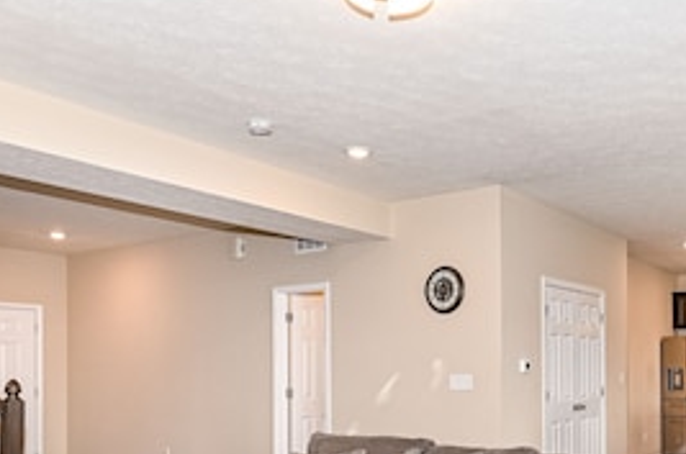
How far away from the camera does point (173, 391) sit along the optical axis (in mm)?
7860

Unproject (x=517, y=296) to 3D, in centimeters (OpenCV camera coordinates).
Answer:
(135, 53, 545)

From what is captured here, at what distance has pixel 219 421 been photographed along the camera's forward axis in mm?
7338

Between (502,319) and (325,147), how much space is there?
1.78 meters

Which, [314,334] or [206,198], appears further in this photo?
[314,334]

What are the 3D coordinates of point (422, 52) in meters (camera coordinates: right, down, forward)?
(0.36, -0.72, 3.25)

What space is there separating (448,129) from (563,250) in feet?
8.28

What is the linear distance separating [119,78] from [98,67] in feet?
0.40

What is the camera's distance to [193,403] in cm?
763

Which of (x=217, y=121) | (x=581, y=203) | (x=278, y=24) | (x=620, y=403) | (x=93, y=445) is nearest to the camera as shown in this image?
(x=278, y=24)

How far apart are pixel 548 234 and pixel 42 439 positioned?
6309 millimetres

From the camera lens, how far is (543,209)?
5.95 meters

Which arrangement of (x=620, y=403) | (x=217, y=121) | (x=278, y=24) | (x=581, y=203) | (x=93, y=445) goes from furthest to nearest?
(x=93, y=445) → (x=620, y=403) → (x=581, y=203) → (x=217, y=121) → (x=278, y=24)

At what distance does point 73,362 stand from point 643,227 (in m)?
6.57

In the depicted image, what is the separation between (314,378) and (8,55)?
446cm

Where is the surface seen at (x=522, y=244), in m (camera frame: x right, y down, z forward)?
(1.42, 0.14, 5.61)

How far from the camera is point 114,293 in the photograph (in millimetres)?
8652

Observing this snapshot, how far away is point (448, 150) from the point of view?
4569mm

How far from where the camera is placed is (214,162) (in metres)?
4.80

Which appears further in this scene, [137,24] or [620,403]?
[620,403]

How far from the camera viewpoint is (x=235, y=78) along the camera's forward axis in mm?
3658

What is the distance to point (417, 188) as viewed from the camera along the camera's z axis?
5.56 m

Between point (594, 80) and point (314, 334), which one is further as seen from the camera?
point (314, 334)
